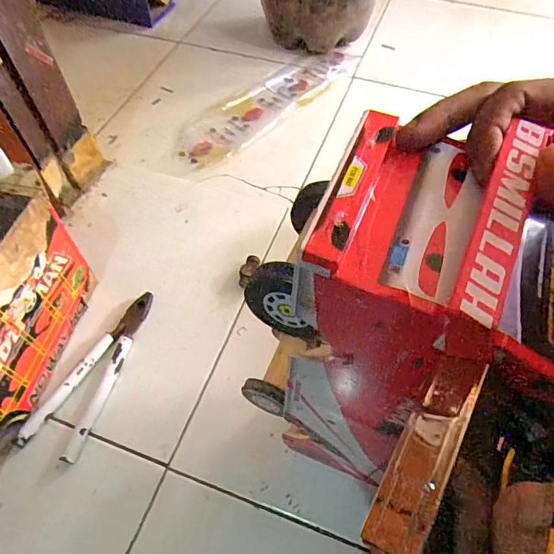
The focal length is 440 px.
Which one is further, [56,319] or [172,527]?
[56,319]

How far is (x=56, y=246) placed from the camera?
50.4cm

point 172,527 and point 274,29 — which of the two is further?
point 274,29

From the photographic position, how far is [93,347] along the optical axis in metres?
0.535

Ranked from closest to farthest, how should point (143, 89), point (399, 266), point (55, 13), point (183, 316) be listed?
1. point (399, 266)
2. point (183, 316)
3. point (143, 89)
4. point (55, 13)

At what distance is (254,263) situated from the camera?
0.602 m

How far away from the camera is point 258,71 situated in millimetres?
884

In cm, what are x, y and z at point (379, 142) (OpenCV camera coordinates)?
(5.0, -6.5, 21.4)

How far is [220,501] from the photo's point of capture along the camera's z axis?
18.04 inches

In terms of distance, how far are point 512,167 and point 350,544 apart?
396mm

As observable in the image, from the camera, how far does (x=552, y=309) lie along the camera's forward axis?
190 mm

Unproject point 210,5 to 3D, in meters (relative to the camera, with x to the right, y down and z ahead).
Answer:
(-0.160, -0.654, 1.059)

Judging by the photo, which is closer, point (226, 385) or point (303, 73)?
point (226, 385)

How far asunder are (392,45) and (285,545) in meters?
0.945

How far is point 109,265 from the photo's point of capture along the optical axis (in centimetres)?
61.6

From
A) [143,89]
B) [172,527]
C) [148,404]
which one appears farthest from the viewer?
[143,89]

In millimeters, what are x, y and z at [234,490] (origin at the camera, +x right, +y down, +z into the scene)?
(-45, 225, 464)

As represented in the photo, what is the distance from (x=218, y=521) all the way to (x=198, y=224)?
39.3 cm

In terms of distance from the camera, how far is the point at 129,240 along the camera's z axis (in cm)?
64.4

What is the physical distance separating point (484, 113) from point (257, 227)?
46.4cm

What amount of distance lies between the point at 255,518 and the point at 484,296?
38.8cm

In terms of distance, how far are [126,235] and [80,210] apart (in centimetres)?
8.9

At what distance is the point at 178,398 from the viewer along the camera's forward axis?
0.520 metres
